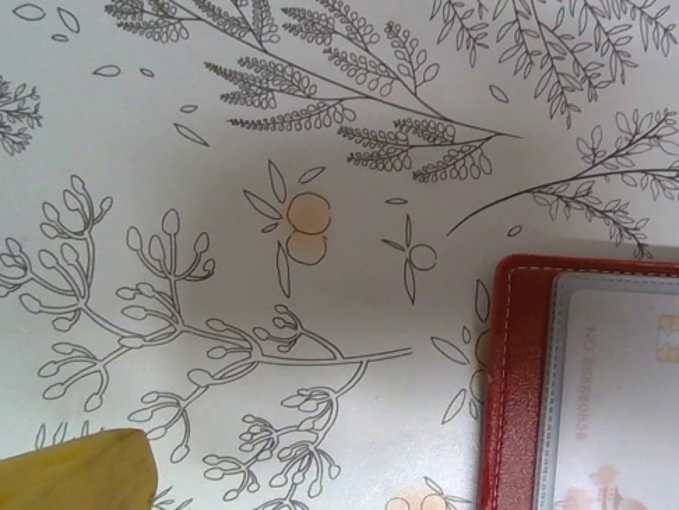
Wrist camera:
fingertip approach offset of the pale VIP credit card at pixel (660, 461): 2.9 cm
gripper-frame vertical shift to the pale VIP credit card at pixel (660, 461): down by 3.4 cm
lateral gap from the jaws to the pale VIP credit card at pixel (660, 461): right by 5.9 cm
